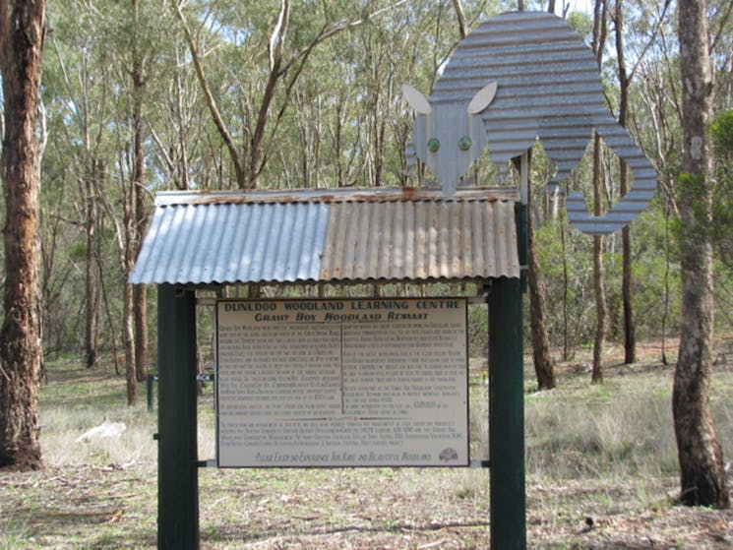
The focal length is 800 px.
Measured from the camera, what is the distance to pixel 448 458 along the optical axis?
5227 millimetres

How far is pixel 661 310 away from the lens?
26.0 metres

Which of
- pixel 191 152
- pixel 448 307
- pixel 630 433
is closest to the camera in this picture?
pixel 448 307

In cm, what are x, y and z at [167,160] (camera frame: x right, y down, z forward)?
(-624, -358, 2511)

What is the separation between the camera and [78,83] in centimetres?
2683

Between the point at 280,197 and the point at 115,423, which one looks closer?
the point at 280,197

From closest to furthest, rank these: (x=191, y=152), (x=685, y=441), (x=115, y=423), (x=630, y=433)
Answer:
(x=685, y=441) → (x=630, y=433) → (x=115, y=423) → (x=191, y=152)

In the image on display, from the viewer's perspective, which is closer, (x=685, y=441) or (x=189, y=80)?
(x=685, y=441)

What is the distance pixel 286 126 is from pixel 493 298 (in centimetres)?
2605

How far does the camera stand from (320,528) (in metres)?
6.48

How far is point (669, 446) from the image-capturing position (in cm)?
900

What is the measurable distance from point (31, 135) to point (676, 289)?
64.2 feet

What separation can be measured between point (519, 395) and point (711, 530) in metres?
2.23

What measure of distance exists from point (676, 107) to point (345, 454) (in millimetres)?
22946

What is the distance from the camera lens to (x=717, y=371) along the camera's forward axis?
681 inches

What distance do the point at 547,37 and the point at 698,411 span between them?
3.62 metres

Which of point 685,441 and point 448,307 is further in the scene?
point 685,441

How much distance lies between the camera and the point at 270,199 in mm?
5512

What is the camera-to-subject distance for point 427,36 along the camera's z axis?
1151 inches

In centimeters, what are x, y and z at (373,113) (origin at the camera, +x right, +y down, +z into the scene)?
(25, -576, 2858)

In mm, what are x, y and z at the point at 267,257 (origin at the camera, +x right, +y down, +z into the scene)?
(-630, -112, 5074)

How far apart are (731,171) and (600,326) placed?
13.1 meters

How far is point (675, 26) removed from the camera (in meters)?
26.9
